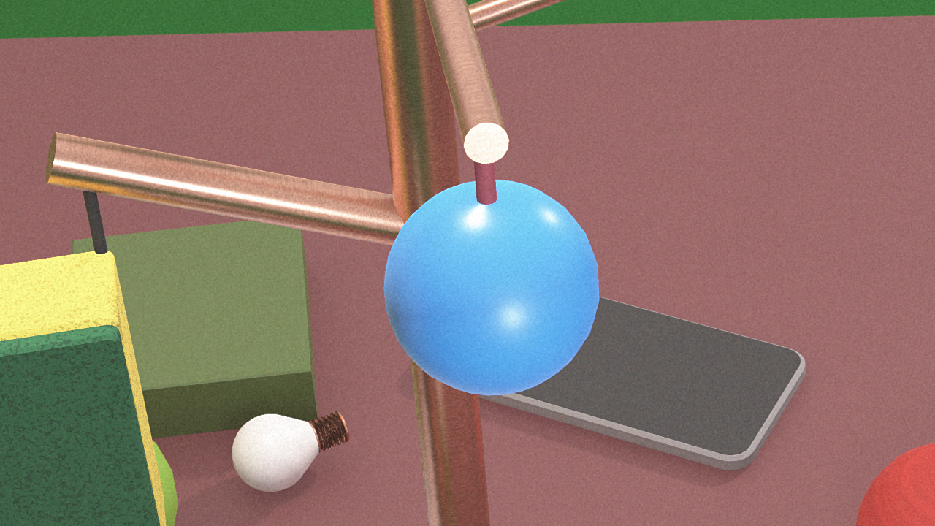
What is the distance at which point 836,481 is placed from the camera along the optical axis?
41.29 inches

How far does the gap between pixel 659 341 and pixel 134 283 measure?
0.230 meters

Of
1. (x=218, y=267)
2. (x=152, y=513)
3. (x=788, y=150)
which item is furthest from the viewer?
(x=788, y=150)

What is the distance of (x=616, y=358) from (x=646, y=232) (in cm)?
9.7

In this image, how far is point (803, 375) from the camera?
109.4 cm

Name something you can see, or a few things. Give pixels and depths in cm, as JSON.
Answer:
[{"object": "ball", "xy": [491, 288], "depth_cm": 46.0}, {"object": "box", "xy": [217, 324], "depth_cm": 110.8}]

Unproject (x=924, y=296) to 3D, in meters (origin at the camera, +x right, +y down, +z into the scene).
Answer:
(0.200, 0.015, 1.134)

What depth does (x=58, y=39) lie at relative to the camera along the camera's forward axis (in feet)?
4.400

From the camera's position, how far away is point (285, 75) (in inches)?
51.24

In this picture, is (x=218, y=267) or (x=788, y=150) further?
(x=788, y=150)

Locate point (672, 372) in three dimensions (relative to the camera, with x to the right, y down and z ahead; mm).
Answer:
(86, 46, 1095)

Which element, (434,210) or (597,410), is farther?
(597,410)

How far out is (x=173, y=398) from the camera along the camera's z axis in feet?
3.553

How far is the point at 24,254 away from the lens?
3.943 ft

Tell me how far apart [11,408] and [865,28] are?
719 millimetres

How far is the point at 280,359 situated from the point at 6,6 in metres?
2.109

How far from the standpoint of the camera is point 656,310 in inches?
44.86

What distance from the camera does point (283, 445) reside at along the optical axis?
104.7 centimetres
